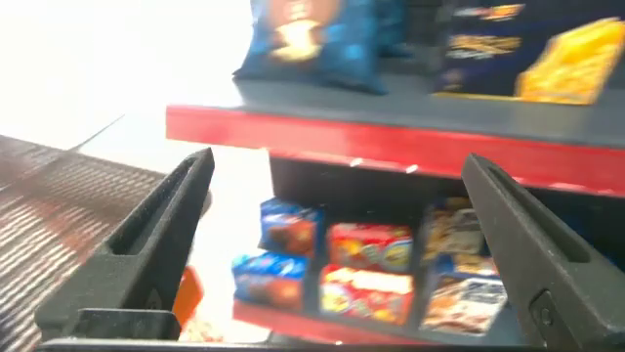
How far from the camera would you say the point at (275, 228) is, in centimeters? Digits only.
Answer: 65.1
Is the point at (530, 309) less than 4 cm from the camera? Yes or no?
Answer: no
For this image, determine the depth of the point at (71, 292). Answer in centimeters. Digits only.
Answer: 6.6
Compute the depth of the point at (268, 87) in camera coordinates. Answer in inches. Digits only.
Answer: 15.6
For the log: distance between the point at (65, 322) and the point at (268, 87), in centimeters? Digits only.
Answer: 36.4
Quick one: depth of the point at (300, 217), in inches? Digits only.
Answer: 25.0
